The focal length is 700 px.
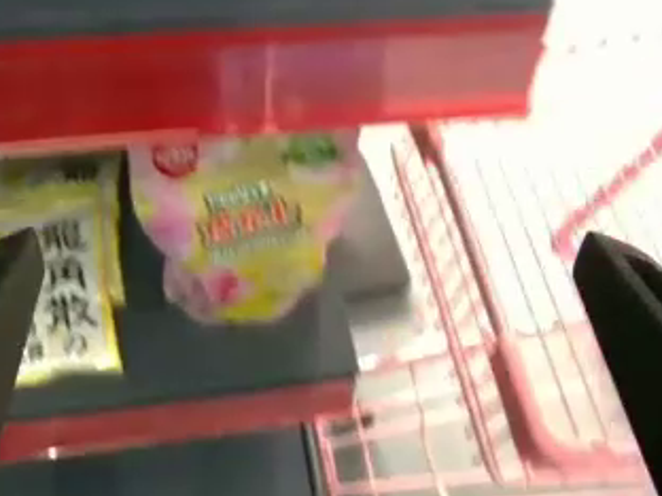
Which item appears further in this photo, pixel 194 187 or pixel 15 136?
pixel 194 187

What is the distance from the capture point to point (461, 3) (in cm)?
27.6

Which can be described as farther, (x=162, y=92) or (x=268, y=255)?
(x=268, y=255)

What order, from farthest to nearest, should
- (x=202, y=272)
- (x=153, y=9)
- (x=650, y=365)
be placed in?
(x=202, y=272) → (x=153, y=9) → (x=650, y=365)

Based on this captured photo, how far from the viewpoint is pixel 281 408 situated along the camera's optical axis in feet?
2.040

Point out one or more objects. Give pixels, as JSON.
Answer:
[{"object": "pink wire cart", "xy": [446, 321]}]

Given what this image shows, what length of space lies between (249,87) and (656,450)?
0.217 metres

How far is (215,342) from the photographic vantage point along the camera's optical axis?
62.7cm

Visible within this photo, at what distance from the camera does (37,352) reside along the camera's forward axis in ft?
1.870

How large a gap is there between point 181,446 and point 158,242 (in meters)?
0.483

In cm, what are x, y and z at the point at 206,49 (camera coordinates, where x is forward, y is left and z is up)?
(26.8, 4.9, 7.7)

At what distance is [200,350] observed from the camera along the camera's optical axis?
620 mm

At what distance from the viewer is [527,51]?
288 millimetres

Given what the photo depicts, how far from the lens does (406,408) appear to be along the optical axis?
1115mm

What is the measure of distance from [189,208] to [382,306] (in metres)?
0.746

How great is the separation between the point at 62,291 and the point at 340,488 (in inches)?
21.49

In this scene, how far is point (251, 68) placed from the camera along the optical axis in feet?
0.909

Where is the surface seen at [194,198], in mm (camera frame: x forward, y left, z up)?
(517, 105, 38)
